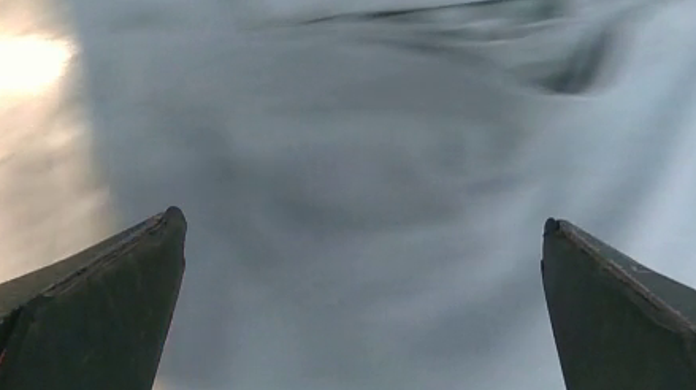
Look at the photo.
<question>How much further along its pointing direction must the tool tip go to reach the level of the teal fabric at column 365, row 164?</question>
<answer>6.1 centimetres.</answer>
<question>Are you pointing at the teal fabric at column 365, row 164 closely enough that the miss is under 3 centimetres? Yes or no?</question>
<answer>No</answer>
